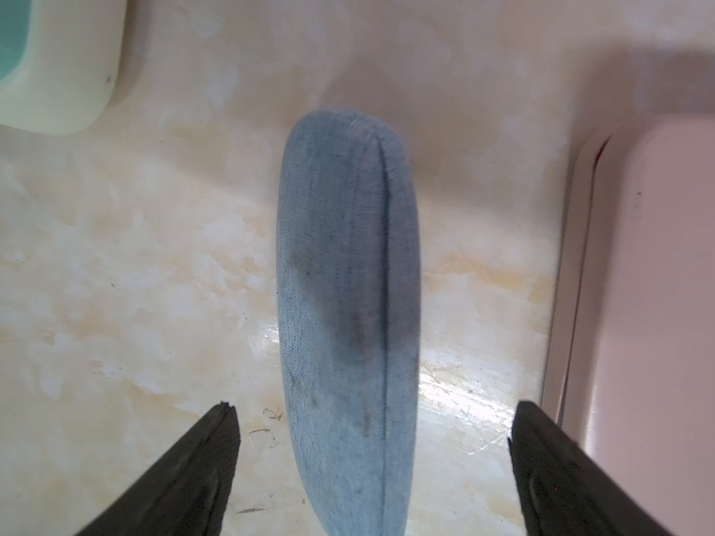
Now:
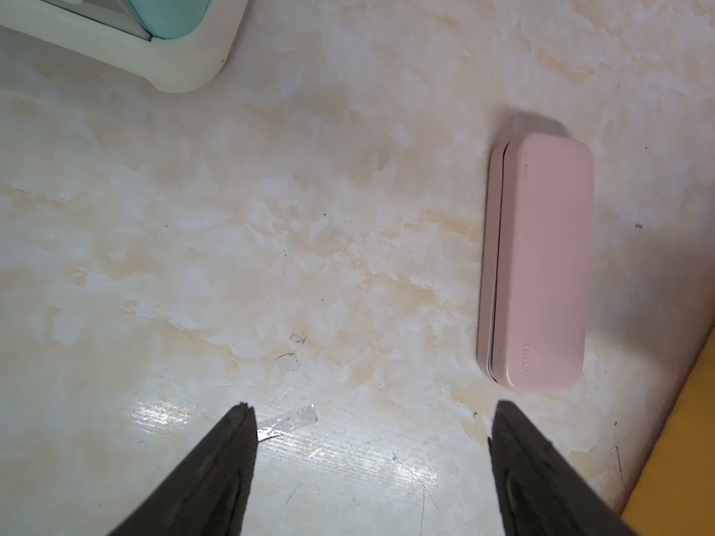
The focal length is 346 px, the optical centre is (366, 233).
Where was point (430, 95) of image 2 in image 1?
[453, 57]
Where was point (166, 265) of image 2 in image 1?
[120, 327]
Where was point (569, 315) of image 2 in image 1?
out of view
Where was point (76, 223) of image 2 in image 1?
[33, 284]
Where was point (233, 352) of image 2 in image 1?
hidden
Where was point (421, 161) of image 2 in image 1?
[438, 177]
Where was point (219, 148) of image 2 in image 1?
[150, 189]
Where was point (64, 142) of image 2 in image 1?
[3, 200]
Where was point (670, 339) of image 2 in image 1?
out of view
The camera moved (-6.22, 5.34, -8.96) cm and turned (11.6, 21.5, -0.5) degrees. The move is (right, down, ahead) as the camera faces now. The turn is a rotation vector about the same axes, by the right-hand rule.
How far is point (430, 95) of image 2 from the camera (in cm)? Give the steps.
In image 1: (453, 57)
Lens distortion: small, but non-square pixels can throw off triangulation
Depth ≈ 23.4 cm
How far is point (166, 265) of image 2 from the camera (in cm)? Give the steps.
In image 1: (120, 327)
Lens distortion: small
Corrected for the turn = (120, 327) rotated by (-11.6, -21.5, 0.5) degrees = (-223, 481)
Shift in x = -223 − 166 = -389 px
Pixels from centre = -223 − 366 = -589 px
Depth = (focal length × move right − pixels from centre × move ahead) / shift = (346 × (-6.22) − (-589) × (-8.96)) / (-389) = (-2152.12 − 5277.44) / (-389) = -7429.56 / (-389) = 19.1 cm
